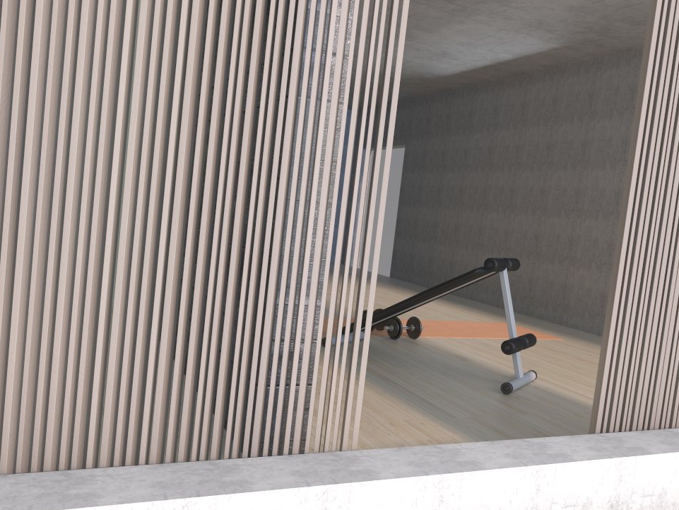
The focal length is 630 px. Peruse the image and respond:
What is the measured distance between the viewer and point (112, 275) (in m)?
1.46

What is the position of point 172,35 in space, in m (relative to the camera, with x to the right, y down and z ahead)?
(-0.39, -0.51, 1.44)

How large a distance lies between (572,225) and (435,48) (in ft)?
7.76

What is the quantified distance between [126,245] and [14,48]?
0.48 m

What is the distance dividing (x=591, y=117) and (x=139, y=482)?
20.3 ft

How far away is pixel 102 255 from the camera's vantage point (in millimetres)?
1448

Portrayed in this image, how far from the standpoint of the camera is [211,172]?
1.50 meters

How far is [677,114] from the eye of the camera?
2.18m

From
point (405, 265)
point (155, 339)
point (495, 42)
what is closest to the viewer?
point (155, 339)

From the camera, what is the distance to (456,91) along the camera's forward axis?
855cm

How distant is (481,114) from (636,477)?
6617mm

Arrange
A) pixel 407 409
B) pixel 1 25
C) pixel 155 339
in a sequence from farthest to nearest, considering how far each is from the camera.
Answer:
1. pixel 407 409
2. pixel 155 339
3. pixel 1 25

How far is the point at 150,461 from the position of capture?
152cm

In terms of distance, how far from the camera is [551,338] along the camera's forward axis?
18.5 feet

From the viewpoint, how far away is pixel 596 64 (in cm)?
641

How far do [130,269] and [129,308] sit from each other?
0.09m

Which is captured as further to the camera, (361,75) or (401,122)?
(401,122)

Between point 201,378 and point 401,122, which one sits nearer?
point 201,378

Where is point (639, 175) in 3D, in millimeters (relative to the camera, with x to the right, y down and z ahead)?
(1014, -270, 2133)

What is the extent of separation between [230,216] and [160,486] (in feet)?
2.12

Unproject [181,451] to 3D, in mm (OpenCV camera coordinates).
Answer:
(-389, 485, 1543)

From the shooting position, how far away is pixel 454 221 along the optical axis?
8.38 metres

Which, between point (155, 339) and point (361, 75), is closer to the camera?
point (155, 339)
